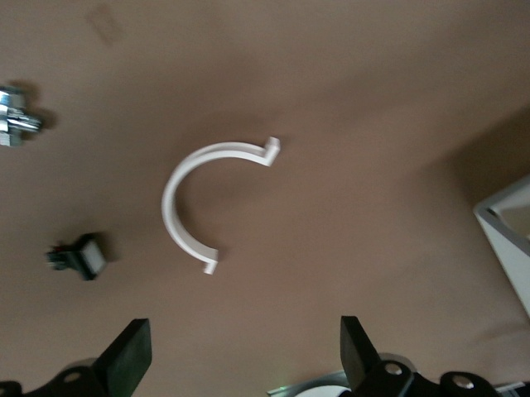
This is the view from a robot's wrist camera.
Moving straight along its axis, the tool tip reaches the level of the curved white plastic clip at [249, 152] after 193 mm.
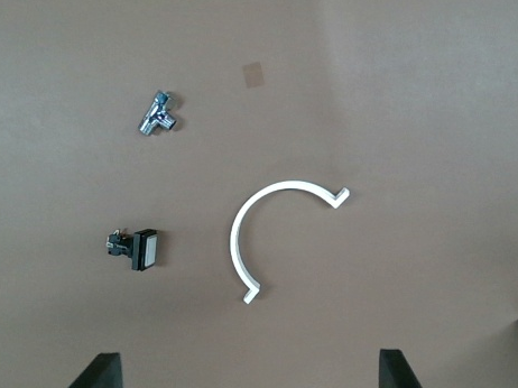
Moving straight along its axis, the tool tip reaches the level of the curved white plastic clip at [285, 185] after 398 mm.
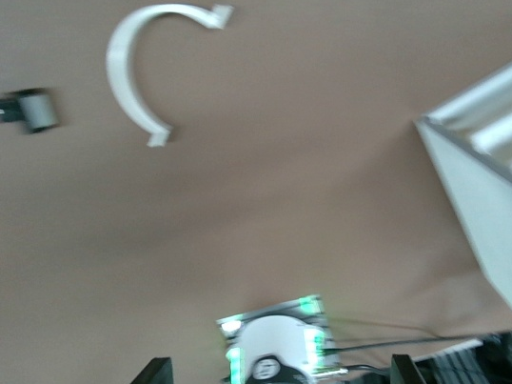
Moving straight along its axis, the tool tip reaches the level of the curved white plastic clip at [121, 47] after 299 mm.
